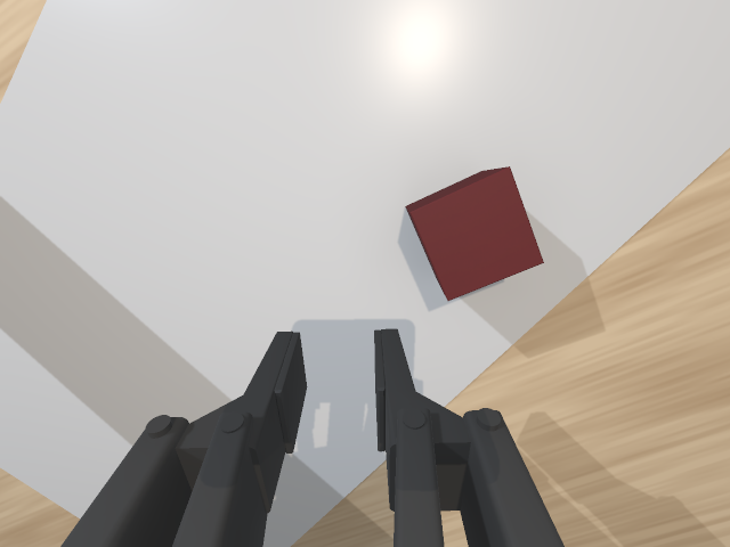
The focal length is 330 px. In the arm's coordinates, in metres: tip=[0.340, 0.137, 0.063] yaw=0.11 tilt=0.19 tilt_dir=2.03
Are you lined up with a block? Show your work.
Block: at (476, 231)
Spot straight below the gripper: (356, 300)
Offset right in the picture ≈ 0.045 m
Offset up in the picture ≈ 0.037 m
Picture right, in the arm's axes = (cos(yaw), sin(yaw)) = (cos(0.11), sin(0.11)) = (0.994, 0.110)
Picture up, in the arm's axes = (-sin(yaw), cos(yaw)) = (-0.110, 0.994)
Move = offset right × picture right + offset up × picture up = 0.045 × (0.994, 0.110) + 0.037 × (-0.110, 0.994) = (0.041, 0.042) m
New position = tip + move = (0.340, 0.137) + (0.041, 0.042) = (0.381, 0.179) m
Length of the move = √(0.041² + 0.042²) = 0.059 m
Lined up (within 0.02 m)? 0.059 ≥ 0.02, so no
